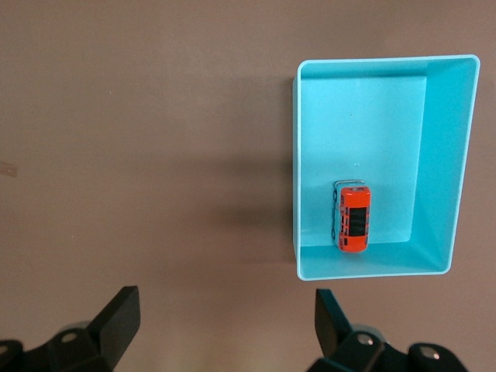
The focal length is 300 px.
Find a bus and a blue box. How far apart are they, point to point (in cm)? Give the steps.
Bus: at (354, 220), depth ≈ 48.3 cm
Blue box: at (437, 163), depth ≈ 46.6 cm
Gap across the image ≈ 15.5 cm
Depth gap = 48.3 − 46.6 = 1.7 cm
Distance = √(gap across the image² + depth gap²) = √(15.5² + 1.7²) = 15.6 cm
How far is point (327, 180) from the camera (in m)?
0.53
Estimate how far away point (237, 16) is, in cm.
46.0
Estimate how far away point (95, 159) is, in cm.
50.9
